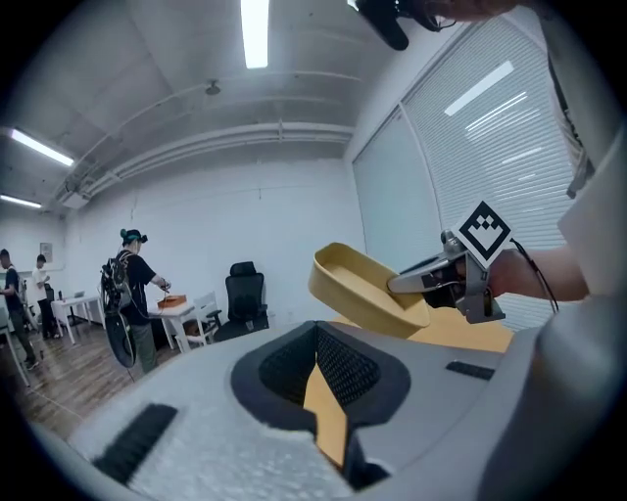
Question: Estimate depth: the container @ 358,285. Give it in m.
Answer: 0.24

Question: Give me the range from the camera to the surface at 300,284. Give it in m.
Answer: 2.05

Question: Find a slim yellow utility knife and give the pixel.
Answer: Not in the image.

